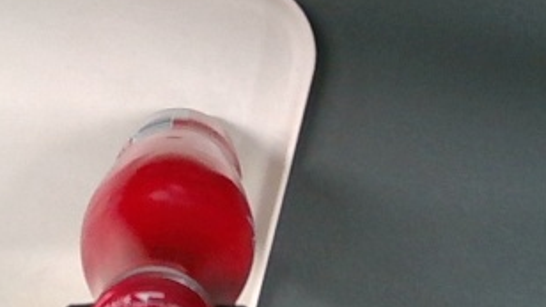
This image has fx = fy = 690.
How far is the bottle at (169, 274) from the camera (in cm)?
18.6
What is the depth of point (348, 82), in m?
0.31
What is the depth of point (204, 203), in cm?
17.9
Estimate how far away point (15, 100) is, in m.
0.32
